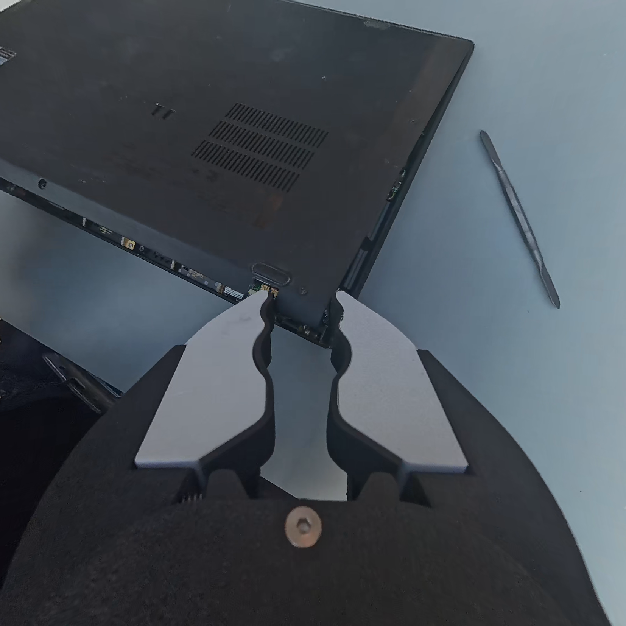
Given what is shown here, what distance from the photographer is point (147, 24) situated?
7.95 inches

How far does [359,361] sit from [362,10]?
10.31 inches

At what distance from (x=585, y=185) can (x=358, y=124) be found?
0.460ft

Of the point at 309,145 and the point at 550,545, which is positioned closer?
the point at 550,545

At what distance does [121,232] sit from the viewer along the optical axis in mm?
149

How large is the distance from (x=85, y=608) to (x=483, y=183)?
0.241m

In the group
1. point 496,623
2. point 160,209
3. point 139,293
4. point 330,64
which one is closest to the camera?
point 496,623

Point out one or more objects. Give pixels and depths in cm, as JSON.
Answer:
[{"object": "cover", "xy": [176, 108], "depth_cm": 17.1}]

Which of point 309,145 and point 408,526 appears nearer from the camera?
point 408,526

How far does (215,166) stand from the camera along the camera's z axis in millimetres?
154

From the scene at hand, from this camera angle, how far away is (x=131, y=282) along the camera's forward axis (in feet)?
0.786

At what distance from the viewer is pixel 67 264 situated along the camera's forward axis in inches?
9.91

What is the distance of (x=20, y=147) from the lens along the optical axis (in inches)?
6.24

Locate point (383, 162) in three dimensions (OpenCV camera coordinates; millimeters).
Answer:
(35, -77, 157)

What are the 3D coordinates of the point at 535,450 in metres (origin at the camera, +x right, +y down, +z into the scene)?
(0.129, 0.080, 0.184)

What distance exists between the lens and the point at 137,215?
0.142 meters

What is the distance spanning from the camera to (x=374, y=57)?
0.187 metres

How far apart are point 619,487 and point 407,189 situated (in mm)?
209
